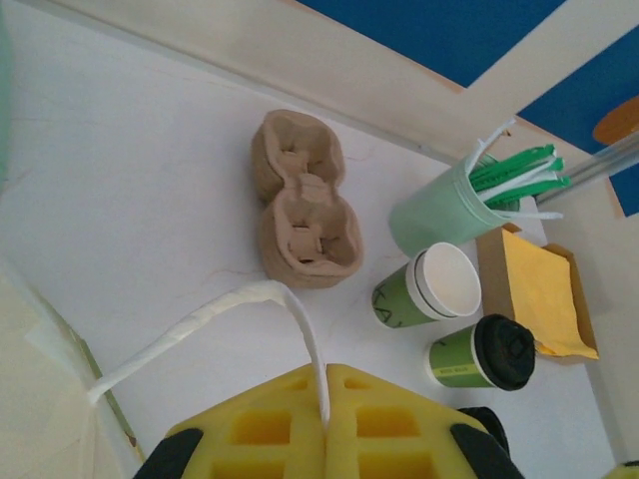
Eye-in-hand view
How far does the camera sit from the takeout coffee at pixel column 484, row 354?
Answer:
0.45 metres
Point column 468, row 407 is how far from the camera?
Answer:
0.55 metres
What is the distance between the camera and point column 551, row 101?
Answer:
0.68 metres
